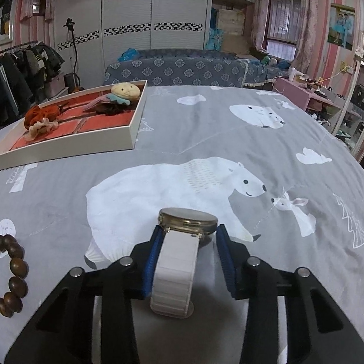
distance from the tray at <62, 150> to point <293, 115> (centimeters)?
~44.5 centimeters.
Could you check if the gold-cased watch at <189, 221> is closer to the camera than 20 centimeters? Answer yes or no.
Yes.
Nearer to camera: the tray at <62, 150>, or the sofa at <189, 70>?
The tray.
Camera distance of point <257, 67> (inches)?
~51.8 inches.
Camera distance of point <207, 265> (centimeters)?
~11.7 centimeters.
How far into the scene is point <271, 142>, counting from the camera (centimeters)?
~22.5 centimeters.
